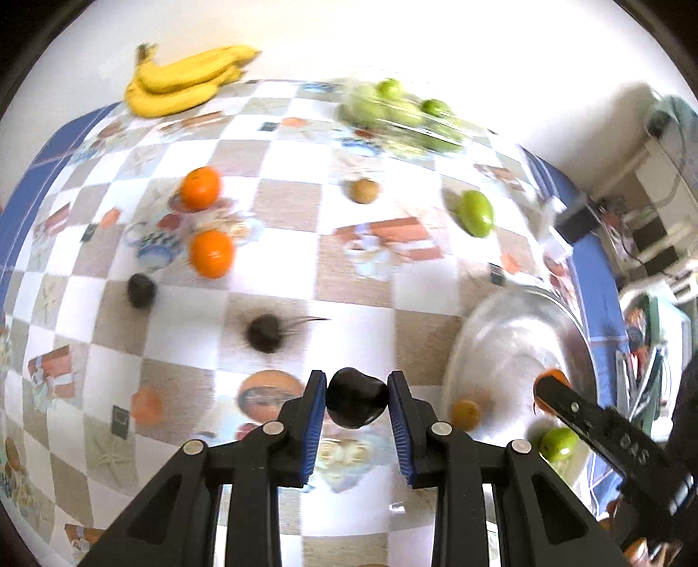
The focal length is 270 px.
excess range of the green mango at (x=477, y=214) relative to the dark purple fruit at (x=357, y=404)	13.3 cm
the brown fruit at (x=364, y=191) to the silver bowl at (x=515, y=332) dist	20.2 cm
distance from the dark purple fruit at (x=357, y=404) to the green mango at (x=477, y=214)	22.8 cm
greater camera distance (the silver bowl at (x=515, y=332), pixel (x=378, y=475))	the silver bowl at (x=515, y=332)
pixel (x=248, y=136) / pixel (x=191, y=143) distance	7.4 cm
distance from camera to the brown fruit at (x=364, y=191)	22.9 cm
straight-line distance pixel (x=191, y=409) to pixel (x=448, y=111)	48.0 cm
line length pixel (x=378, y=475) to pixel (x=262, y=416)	9.5 cm
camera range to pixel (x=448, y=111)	31.1 cm
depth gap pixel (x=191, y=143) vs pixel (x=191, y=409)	7.4 cm
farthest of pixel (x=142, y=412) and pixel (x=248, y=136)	pixel (x=248, y=136)
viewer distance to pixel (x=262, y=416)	17.0 cm
